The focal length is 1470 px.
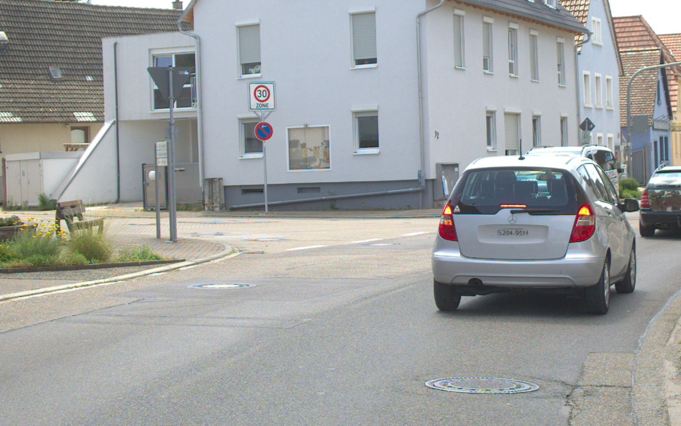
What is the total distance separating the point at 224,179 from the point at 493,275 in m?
34.8

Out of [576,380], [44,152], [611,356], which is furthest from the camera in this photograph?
[44,152]

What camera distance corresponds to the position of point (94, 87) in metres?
67.7

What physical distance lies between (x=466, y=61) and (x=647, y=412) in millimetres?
37469

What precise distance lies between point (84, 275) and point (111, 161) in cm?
3847

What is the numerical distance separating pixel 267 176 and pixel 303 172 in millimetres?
1434

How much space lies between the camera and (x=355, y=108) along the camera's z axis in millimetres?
46061

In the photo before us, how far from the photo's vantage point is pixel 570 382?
34.3 ft

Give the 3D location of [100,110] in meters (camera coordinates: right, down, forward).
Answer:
(-10.76, -4.57, 66.23)

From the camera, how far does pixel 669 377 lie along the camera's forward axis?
10.9 m

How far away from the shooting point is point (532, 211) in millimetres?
14230

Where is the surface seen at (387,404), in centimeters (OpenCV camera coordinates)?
(30, 123, 952)

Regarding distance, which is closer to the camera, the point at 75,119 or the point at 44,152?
the point at 44,152

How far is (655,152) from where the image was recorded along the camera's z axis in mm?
72451

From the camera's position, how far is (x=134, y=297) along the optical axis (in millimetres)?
16575

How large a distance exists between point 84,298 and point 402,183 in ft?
96.1

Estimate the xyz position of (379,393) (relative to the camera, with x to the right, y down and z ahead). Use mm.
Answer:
(260, 1203, 9937)

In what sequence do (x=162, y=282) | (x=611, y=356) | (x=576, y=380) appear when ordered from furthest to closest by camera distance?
(x=162, y=282)
(x=611, y=356)
(x=576, y=380)

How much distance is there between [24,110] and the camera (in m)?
64.2

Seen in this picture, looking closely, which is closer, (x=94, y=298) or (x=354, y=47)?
(x=94, y=298)

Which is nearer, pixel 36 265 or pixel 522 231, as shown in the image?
pixel 522 231

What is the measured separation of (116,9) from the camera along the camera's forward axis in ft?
235

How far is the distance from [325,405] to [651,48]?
6810cm
